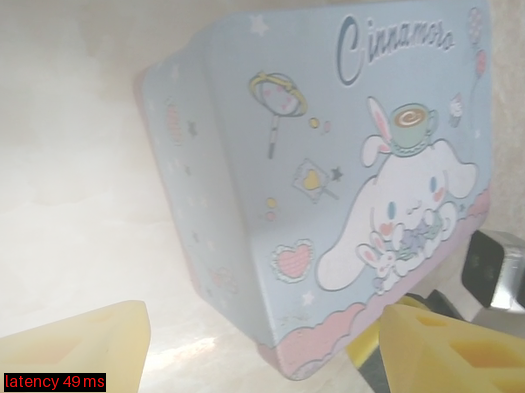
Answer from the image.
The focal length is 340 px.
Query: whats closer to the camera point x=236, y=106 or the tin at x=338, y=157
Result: Point x=236, y=106.
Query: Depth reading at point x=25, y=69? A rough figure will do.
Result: 127 millimetres.
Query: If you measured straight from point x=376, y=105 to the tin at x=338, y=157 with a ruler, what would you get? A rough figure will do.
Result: 28 millimetres.
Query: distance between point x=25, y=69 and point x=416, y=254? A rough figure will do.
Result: 184 millimetres.
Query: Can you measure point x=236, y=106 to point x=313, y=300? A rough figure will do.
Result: 74 millimetres.
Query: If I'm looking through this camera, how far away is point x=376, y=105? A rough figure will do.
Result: 130 millimetres.
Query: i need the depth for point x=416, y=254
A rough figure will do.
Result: 164 millimetres.
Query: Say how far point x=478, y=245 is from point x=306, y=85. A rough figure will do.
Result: 186 millimetres.
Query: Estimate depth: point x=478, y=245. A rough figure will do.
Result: 224 millimetres.
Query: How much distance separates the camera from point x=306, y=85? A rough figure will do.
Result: 108 millimetres.
